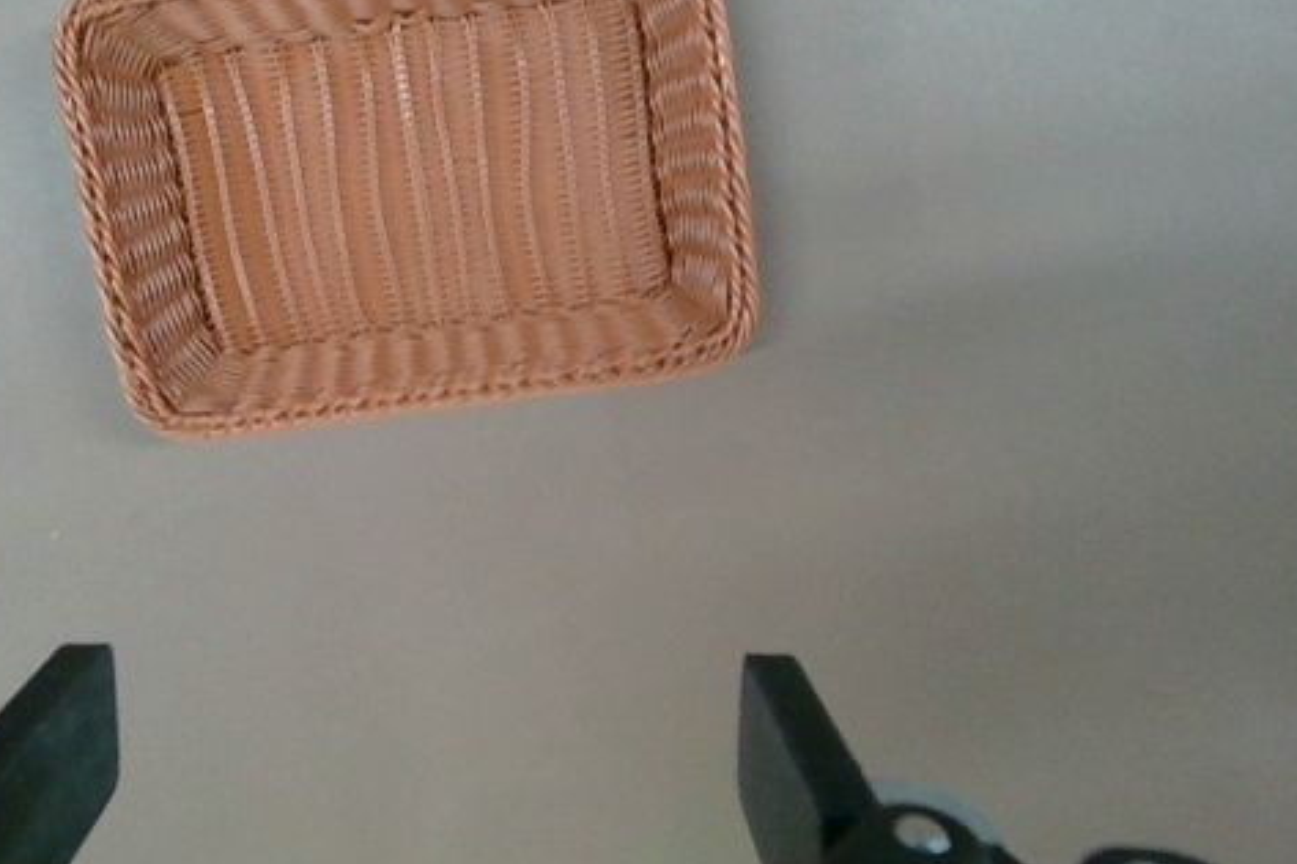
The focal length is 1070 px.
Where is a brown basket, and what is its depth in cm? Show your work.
Position in the image: (407, 168)
Edges: (87, 219), (738, 124)
Size in the image = √((738 - 87)² + (219 - 124)²) = 658 px
Physical size ≈ 34.4 cm
Distance = focal length × physical size / size in the image = 1070 × 34.4 / 658 = 55.9 cm
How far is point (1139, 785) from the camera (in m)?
0.668
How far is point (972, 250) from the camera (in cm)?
62.0
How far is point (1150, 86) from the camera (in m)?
0.605
